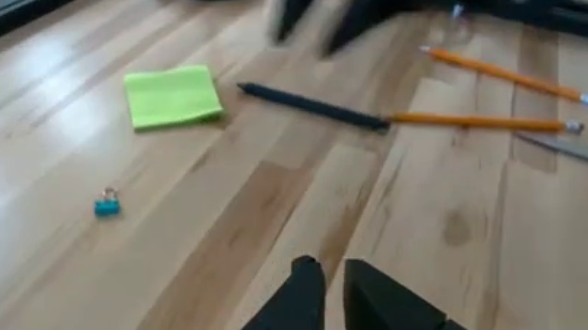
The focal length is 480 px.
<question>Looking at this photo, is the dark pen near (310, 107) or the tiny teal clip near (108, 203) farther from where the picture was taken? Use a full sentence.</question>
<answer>In terms of distance to the camera, between the dark pen near (310, 107) and the tiny teal clip near (108, 203) the larger belongs to the dark pen.</answer>
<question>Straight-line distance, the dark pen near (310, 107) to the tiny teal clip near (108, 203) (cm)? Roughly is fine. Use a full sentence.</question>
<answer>Going straight from the dark pen near (310, 107) to the tiny teal clip near (108, 203) covers 19 cm.</answer>
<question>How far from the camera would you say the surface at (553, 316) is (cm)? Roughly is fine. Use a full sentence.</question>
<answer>The surface at (553, 316) sits 28 cm from the camera.</answer>
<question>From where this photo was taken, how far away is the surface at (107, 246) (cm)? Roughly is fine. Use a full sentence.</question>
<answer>The surface at (107, 246) is at a depth of 30 cm.</answer>
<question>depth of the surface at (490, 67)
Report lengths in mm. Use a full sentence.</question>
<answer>From the viewpoint of this photo, the surface at (490, 67) is 509 mm away.</answer>
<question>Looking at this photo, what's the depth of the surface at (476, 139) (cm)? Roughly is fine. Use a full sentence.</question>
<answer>Relative to the camera, the surface at (476, 139) sits at a depth of 41 cm.</answer>
